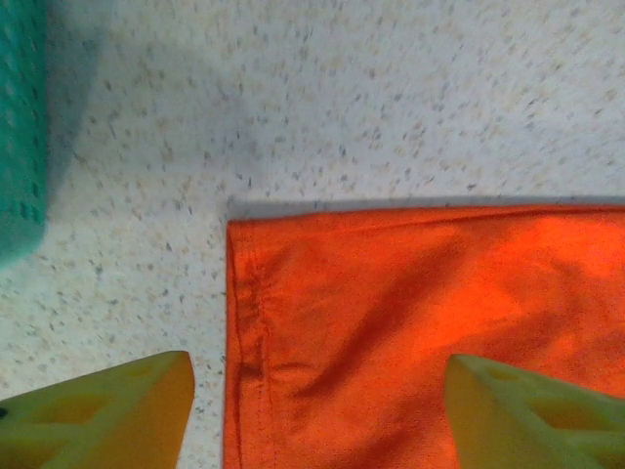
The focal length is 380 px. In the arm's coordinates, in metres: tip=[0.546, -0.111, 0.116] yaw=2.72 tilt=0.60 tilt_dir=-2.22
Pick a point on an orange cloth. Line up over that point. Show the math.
Orange cloth: at (353, 307)
Spot straight below the gripper: (289, 324)
Offset right in the image ≈ 0.032 m
Offset up in the image ≈ 0.008 m
Image right, in the arm's axes = (cos(yaw), sin(yaw)) = (cos(2.72), sin(2.72)) = (-0.912, 0.409)
Image up, in the arm's axes = (-sin(yaw), cos(yaw)) = (-0.409, -0.912)
Move = offset right × image right + offset up × image up = 0.032 × (-0.912, 0.409) + 0.008 × (-0.409, -0.912) = (-0.032, 0.006) m
Target = tip + move = (0.546, -0.111) + (-0.032, 0.006) = (0.514, -0.105) m
Distance to move = √((-0.032)² + 0.006²) = 0.033 m
Lined up already (within 0.02 m)? 0.033 ≥ 0.02, so no
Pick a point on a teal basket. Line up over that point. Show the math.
Teal basket: at (22, 17)
Spot straight below the gripper: (289, 324)
Offset right in the image ≈ -0.116 m
Offset up in the image ≈ 0.131 m
Image right, in the arm's axes = (cos(yaw), sin(yaw)) = (cos(2.72), sin(2.72)) = (-0.912, 0.409)
Image up, in the arm's axes = (-sin(yaw), cos(yaw)) = (-0.409, -0.912)
Move = offset right × image right + offset up × image up = -0.116 × (-0.912, 0.409) + 0.131 × (-0.409, -0.912) = (0.052, -0.167) m
Target = tip + move = (0.546, -0.111) + (0.052, -0.167) = (0.598, -0.278) m
Distance to move = √(0.052² + (-0.167)²) = 0.175 m
Lined up already (within 0.02 m)? 0.175 ≥ 0.02, so no
